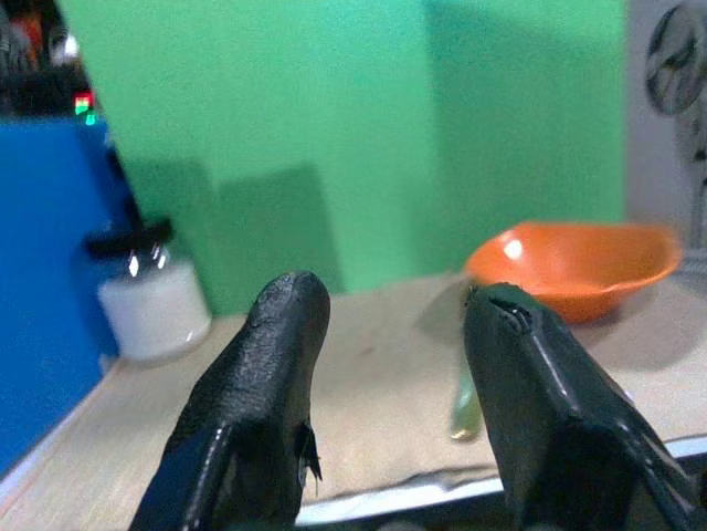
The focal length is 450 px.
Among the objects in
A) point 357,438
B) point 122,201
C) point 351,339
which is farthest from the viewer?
point 122,201

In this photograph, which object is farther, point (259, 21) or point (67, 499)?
point (259, 21)

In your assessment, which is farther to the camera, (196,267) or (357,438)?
(196,267)

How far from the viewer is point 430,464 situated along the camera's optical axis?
0.289 m

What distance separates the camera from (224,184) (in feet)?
1.778

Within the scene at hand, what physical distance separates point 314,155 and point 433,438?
35.1cm

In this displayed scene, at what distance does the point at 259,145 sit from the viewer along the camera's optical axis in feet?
1.735

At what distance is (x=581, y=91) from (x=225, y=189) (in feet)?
1.423

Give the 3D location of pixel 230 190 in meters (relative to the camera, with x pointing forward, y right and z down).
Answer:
(0.545, -0.149, -0.093)

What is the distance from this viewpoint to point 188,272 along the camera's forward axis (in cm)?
53.7

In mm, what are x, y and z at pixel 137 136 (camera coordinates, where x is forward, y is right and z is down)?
(521, -250, -152)

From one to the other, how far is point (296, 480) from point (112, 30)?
1.828 feet

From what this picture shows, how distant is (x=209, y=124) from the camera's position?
51.9 centimetres

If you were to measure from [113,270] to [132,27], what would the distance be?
0.262 m

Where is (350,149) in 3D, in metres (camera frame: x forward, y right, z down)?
(0.534, -0.004, -0.139)

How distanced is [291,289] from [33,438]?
1.484ft

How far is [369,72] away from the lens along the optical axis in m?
0.506

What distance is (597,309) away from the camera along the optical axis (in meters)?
0.391

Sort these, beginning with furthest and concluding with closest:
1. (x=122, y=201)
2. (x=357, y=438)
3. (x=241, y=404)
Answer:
1. (x=122, y=201)
2. (x=357, y=438)
3. (x=241, y=404)

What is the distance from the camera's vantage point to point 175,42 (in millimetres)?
488

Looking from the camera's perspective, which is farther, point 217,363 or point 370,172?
point 370,172

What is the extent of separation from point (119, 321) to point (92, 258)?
73 mm

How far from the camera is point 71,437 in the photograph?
1.323ft
